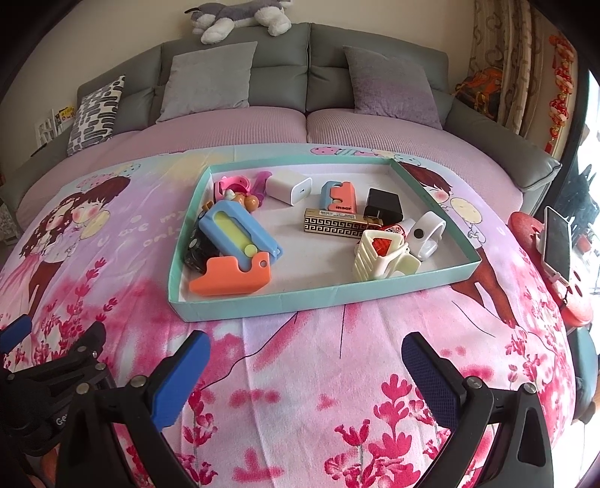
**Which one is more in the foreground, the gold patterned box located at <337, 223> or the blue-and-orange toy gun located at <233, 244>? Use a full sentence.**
The nearer to the camera, of the gold patterned box located at <337, 223> and the blue-and-orange toy gun located at <233, 244>, is the blue-and-orange toy gun.

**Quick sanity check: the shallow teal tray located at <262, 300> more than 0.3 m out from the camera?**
No.

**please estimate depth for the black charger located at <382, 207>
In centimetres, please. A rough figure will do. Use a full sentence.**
The range from the camera to the black charger located at <382, 207> is 23 cm.

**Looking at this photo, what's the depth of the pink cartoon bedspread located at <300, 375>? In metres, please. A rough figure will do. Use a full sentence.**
From the lens, the pink cartoon bedspread located at <300, 375> is about 0.14 m away.

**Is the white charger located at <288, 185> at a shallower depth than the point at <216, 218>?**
No.

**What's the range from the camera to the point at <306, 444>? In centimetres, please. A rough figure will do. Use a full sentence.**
The point at <306, 444> has a depth from the camera of 11 cm.

